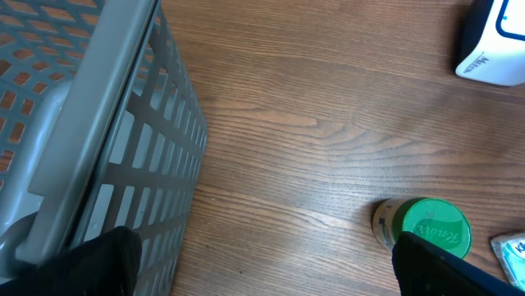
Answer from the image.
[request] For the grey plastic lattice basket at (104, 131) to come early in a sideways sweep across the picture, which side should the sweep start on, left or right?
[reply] Left
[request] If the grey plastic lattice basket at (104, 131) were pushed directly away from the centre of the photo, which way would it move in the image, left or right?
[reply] Left
